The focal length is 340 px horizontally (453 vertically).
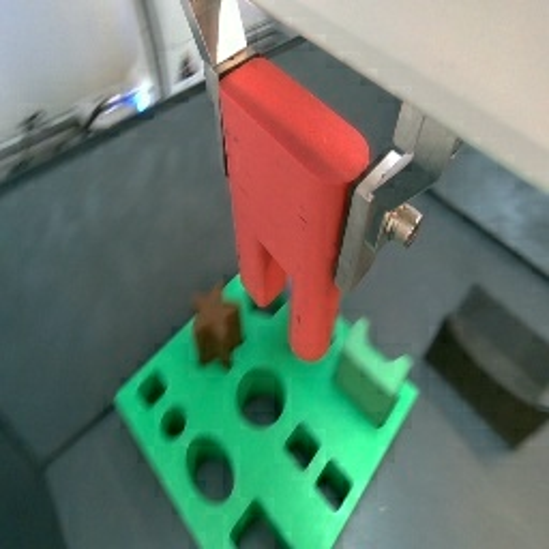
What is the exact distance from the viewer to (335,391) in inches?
14.03

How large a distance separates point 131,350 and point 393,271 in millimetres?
374

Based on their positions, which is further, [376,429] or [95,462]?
[95,462]

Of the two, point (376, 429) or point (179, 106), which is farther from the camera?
point (179, 106)

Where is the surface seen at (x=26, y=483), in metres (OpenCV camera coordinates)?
(-0.241, 0.155, 0.332)

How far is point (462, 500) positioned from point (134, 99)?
2.297 ft

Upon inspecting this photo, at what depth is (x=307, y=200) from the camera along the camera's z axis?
116 millimetres

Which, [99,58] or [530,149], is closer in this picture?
[530,149]

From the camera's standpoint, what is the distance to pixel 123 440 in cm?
38.1

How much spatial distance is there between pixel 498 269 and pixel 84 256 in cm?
57.0

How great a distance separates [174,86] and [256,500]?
1.705ft

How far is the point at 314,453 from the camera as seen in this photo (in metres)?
0.35

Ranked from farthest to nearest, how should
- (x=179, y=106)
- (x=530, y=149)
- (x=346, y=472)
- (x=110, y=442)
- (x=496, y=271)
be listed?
(x=496, y=271)
(x=179, y=106)
(x=110, y=442)
(x=346, y=472)
(x=530, y=149)

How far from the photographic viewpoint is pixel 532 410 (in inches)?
13.22

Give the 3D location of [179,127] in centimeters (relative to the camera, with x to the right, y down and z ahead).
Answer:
(-11.3, -14.3, 42.7)

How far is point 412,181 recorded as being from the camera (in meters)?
0.10

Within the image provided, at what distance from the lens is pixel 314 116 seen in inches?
4.75

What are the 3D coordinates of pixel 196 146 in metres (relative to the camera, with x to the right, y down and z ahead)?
(-0.094, -0.127, 0.439)

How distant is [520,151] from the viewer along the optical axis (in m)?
0.06

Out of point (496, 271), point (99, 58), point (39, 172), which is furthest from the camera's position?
point (99, 58)

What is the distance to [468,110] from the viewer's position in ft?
0.20

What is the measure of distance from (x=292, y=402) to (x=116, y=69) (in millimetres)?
773

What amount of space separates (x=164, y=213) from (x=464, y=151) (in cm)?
49.2
